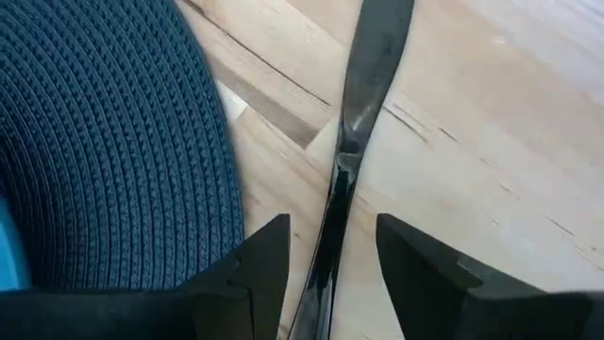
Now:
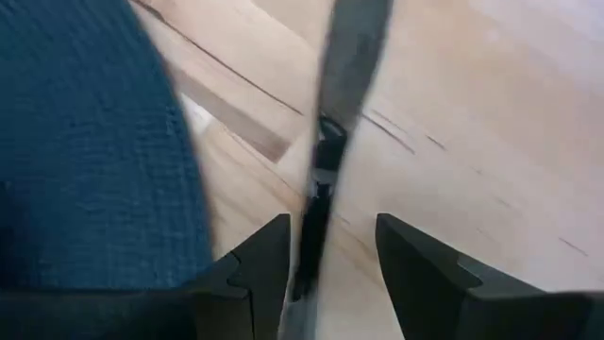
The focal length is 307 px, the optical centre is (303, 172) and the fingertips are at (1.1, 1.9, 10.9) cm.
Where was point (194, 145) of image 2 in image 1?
[230, 130]
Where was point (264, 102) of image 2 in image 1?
[296, 93]
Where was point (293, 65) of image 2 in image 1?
[324, 60]
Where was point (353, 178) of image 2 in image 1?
[374, 165]
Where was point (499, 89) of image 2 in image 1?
[506, 89]
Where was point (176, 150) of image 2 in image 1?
[213, 134]
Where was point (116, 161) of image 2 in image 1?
[156, 141]
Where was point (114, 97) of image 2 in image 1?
[156, 83]
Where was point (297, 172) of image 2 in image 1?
[324, 156]
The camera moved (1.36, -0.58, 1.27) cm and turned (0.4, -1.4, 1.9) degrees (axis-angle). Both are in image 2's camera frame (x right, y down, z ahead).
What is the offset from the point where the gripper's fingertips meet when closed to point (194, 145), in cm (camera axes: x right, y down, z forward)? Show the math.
Match in image 1: (230, 130)
Lens distortion: small
Corrected for the turn = (230, 130) rotated by (-0.4, 1.4, -1.9) degrees = (237, 135)
Parallax in x = 237 - 194 = 43 px
Pixels from centre = 237 - 303 = -66 px
Depth = (focal length · move right - pixels from centre · move ahead) / parallax = (307 · 1.36 - (-66) · 1.27) / 43 = (417.52 - (-83.82)) / 43 = 501.34 / 43 = 11.7 cm
Right of the camera = (x - centre x) · depth / focal length = (194 - 303) · 11.7 / 307 = -4.2 cm
Down from the camera = (y - centre y) · depth / focal length = (145 - 172) · 11.7 / 307 = -1.0 cm
From the fingertips = (right, down, depth) - fingertips = (-4.2, -1.0, 11.7) - (1.1, 1.9, 10.9) = (-5.3, -2.9, 0.8) cm
Would the fingertips close on that exact spot? no
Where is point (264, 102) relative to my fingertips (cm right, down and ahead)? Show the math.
Match in image 1: (296, 93)
Lens distortion: small
Corrected for the turn = (296, 93) rotated by (-0.4, 1.4, -1.9) degrees = (301, 95)
Parallax in x = 301 - 264 = 37 px
Pixels from centre = 301 - 303 = -2 px
Depth = (focal length · move right - pixels from centre · move ahead) / parallax = (307 · 1.36 - (-2) · 1.27) / 37 = (417.52 - (-2.54)) / 37 = 420.06 / 37 = 11.4 cm
Right of the camera = (x - centre x) · depth / focal length = (264 - 303) · 11.4 / 307 = -1.4 cm
Down from the camera = (y - centre y) · depth / focal length = (102 - 172) · 11.4 / 307 = -2.6 cm
From the fingertips = (right, down, depth) - fingertips = (-1.4, -2.6, 11.4) - (1.1, 1.9, 10.9) = (-2.5, -4.5, 0.5) cm
Would the fingertips close on that exact spot? no
